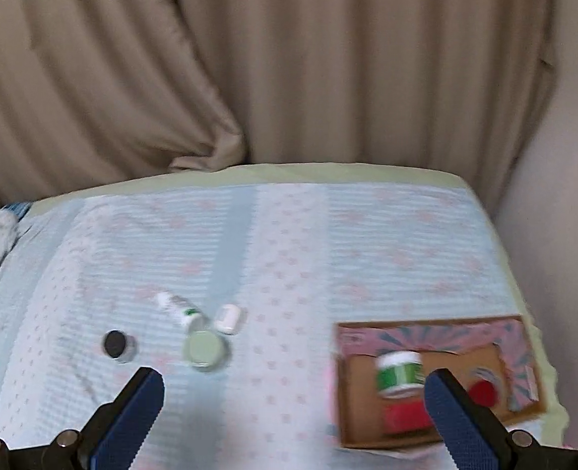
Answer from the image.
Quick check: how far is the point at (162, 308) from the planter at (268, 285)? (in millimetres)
There isn't a planter in this view.
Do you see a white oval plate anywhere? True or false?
False.
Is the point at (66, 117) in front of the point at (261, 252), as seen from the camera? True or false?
False.
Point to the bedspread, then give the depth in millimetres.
(271, 469), 330 mm
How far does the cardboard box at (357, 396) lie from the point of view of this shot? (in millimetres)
Around 390 mm.
